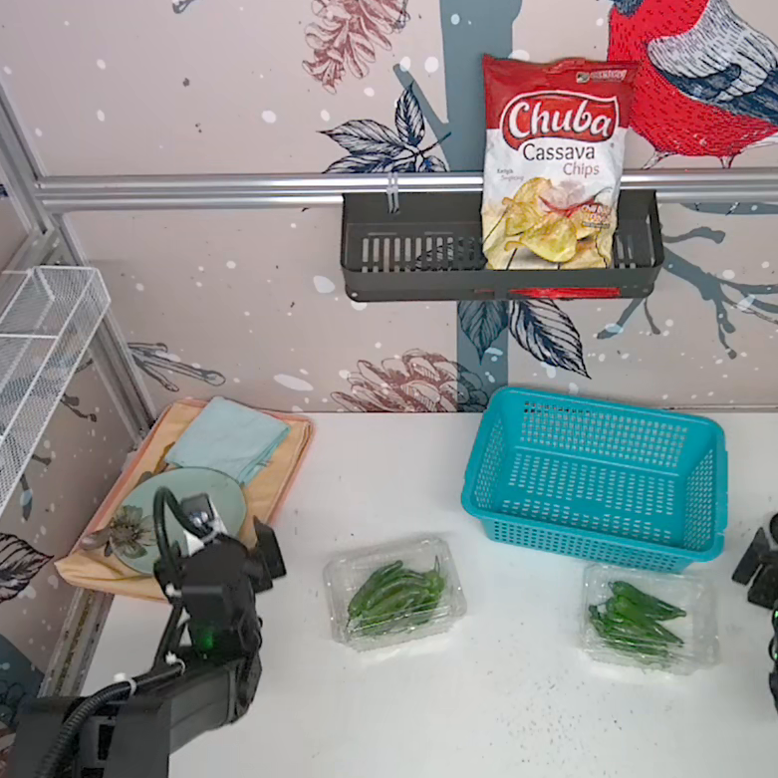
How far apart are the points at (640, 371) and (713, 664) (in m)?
0.524
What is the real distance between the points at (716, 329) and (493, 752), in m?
0.735
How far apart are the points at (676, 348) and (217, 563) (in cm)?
81.5
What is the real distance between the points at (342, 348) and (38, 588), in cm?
55.8
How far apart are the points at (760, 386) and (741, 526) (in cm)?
27.9
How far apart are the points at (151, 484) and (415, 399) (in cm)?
44.6
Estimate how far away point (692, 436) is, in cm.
108.3
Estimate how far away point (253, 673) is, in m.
0.717
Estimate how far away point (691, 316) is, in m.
1.133
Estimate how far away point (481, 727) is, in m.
0.890
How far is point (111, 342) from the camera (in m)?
1.120
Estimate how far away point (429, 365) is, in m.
1.203
